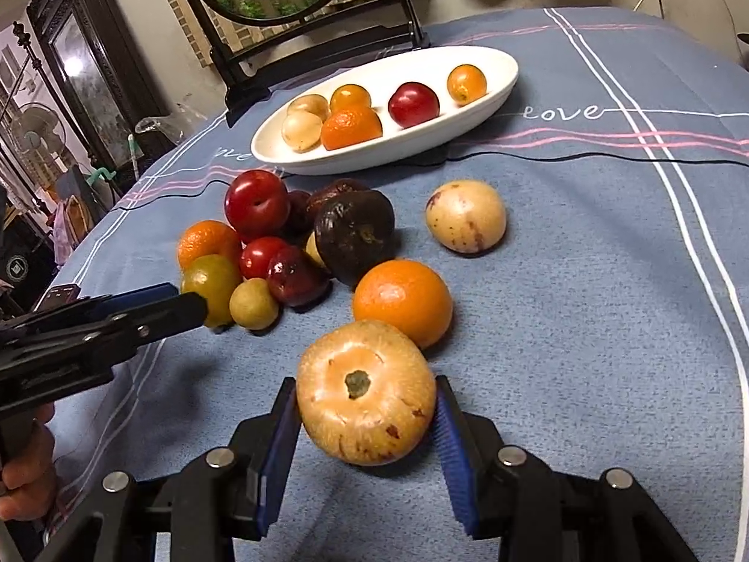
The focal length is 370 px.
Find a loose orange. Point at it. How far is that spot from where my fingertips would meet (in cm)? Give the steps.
Where the fingertips would meet: pixel (371, 395), depth ≈ 12.9 cm
Loose orange: pixel (403, 302), depth ≈ 13.3 cm
Ahead = object depth - fingertip depth = 13.3 - 12.9 = 0.4 cm
Right of the fingertips ≈ 1.2 cm
Down from the fingertips ≈ -3.3 cm
Distance = √(ahead² + right² + down²) = √(0.4² + 1.2² + (-3.3)²) = 3.5 cm
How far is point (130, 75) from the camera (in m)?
1.180
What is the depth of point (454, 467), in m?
0.083
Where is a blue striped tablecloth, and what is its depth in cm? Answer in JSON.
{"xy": [614, 321], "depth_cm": 12.0}
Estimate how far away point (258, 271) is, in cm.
19.9
